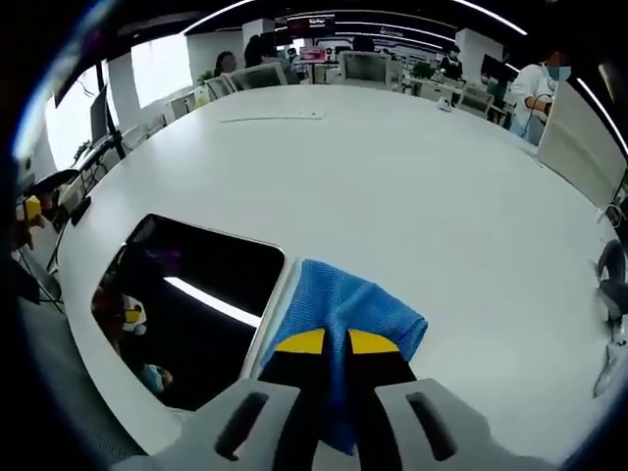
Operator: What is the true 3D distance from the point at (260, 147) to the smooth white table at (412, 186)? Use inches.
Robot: 9.3
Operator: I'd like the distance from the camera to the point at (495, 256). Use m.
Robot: 0.158
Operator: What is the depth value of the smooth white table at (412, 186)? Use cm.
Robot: 22.5
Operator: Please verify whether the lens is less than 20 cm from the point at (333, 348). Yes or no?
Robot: yes
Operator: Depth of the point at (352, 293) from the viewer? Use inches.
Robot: 4.6
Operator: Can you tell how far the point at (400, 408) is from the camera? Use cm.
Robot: 4.5
